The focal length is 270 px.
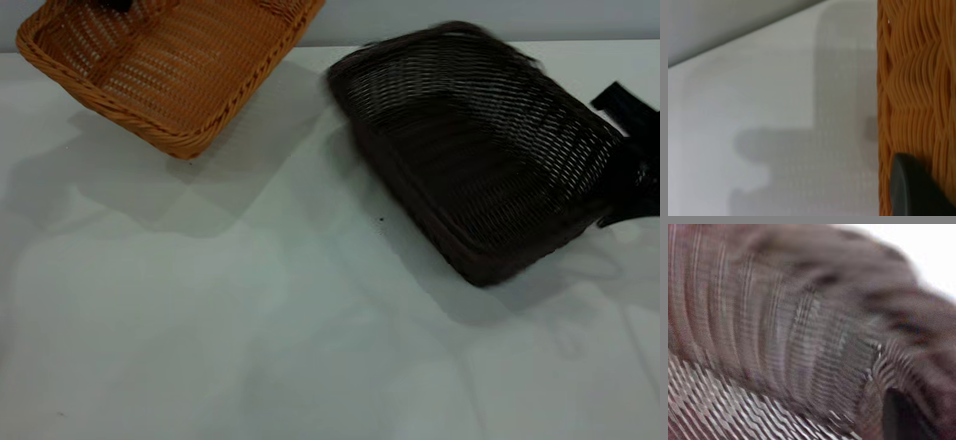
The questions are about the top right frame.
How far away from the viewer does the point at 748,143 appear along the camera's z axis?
0.283m

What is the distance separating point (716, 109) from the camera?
11.34 inches

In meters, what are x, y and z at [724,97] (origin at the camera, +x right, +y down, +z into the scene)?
(-0.096, -0.015, 0.291)

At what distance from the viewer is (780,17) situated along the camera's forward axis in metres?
0.318

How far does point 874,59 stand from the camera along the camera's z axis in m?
0.308

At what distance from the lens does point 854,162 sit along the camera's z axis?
28.5 centimetres

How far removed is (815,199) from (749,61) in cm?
16.1

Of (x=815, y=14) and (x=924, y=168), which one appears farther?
(x=815, y=14)

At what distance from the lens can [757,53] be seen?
0.996 ft

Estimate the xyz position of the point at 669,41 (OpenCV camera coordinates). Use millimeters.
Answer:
(-152, -72, 289)

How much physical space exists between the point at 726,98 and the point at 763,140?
0.196 feet

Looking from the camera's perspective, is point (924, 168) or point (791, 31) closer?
point (924, 168)

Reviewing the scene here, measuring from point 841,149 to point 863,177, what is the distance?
3.6 cm

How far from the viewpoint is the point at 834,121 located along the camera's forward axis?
293 mm

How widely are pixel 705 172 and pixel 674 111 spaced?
7.1 cm

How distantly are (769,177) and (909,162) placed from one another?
18.9 cm

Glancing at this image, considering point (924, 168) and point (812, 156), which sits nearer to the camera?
point (924, 168)

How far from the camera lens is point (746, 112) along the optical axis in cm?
28.9

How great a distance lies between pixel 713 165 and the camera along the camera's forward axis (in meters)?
0.277

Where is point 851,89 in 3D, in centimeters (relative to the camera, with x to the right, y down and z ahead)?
(4.0, -2.4, 30.1)

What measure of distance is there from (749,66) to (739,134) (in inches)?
2.97
